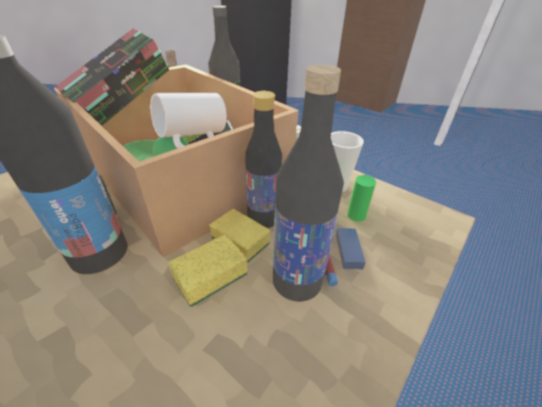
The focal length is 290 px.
**Question:** If I drew a straight line from the sponge seen at [241, 233] to the point at [503, 164], how long would it be? Tell me briefly.
**Answer:** roughly 2621 mm

**Question:** Depth reading at the sponge seen at [241, 233]? Tell me briefly.
**Answer:** Roughly 471 mm.

**Question:** Estimate how far the bottle seen at [308, 193] lies from the cylinder seen at [361, 197] in the physical scene. Answer in a sentence.
**Answer:** My estimate is 249 mm.

